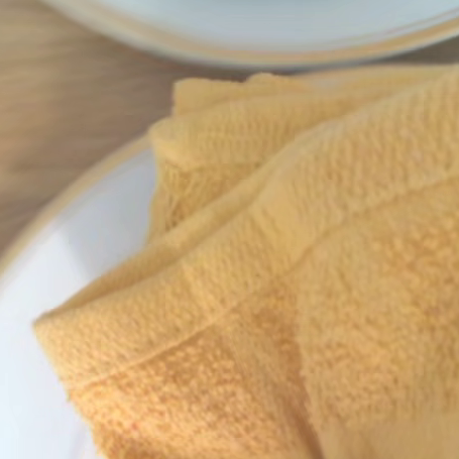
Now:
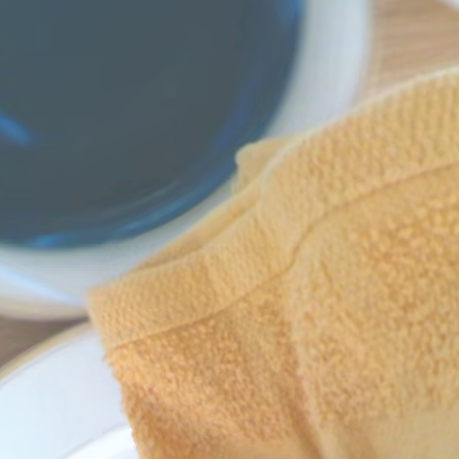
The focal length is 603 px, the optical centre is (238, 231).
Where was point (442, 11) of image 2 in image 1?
out of view
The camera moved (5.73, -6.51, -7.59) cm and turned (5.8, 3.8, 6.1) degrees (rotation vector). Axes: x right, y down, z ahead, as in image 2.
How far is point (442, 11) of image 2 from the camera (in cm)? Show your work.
Same point in image 1: out of view, so can't triangulate
Depth ≈ 29.5 cm
